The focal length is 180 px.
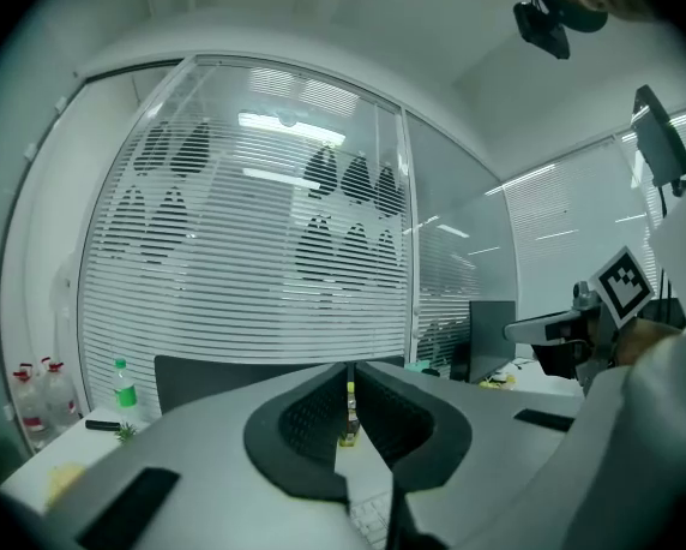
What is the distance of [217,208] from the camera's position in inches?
20.07

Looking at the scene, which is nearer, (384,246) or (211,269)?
(211,269)

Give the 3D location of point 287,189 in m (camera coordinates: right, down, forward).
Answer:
(-0.203, -0.311, 0.606)

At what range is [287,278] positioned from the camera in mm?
572

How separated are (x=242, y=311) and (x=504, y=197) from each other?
2103mm

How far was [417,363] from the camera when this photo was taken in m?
0.650

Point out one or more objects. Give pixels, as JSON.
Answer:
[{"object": "keyboard", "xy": [373, 518]}]

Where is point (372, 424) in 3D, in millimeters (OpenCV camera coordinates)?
(16, 83, 83)

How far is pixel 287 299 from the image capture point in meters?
0.561

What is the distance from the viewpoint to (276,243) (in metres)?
0.574

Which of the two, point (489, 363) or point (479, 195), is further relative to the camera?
point (479, 195)

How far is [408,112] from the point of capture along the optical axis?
854mm

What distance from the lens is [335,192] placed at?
67.6cm

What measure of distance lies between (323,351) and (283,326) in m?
0.155

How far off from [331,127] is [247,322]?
86.1 cm

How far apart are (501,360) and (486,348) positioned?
0.245 metres

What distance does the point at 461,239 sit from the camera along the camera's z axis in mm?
886

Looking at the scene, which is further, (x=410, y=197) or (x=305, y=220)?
(x=410, y=197)
